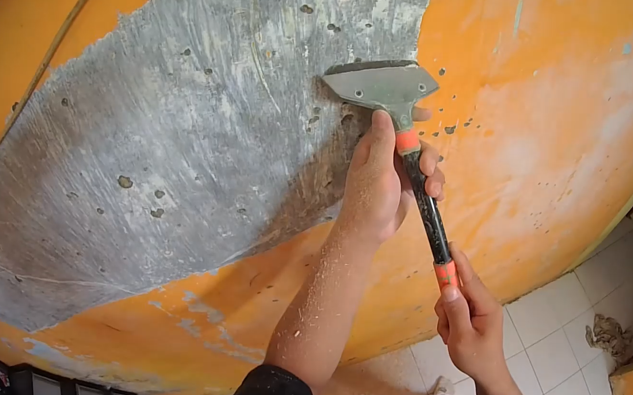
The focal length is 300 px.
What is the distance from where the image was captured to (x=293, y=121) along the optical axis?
0.924 feet

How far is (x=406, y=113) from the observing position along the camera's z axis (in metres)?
0.247

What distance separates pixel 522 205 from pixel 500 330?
0.403m

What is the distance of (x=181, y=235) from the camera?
359 millimetres

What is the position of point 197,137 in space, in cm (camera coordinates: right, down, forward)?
(-11.5, -6.1, 26.5)

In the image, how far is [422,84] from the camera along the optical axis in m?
0.248

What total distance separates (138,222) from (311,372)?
0.945 feet

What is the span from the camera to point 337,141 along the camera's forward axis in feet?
1.026

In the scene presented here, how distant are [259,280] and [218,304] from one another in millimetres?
122

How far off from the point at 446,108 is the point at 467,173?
0.467 feet

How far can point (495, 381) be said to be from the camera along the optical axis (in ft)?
0.748

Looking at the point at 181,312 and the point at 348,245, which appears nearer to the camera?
the point at 348,245

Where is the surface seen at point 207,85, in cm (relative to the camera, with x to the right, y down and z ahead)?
(-9.5, -9.8, 22.9)

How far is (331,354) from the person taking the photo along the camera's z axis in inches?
12.83

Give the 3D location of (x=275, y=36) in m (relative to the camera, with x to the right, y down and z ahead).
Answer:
(-0.037, -0.131, 0.212)

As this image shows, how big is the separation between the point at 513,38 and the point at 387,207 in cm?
23.7

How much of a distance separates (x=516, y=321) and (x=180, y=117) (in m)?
1.730

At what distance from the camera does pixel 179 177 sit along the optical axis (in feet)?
0.963

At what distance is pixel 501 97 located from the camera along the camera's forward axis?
296 mm
